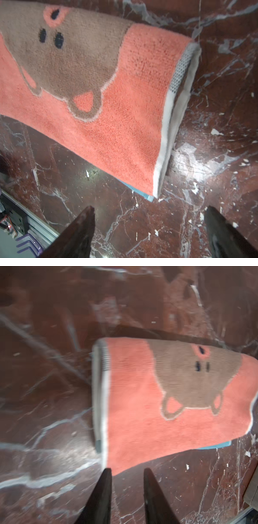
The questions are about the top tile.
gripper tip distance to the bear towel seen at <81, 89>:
11.1 centimeters
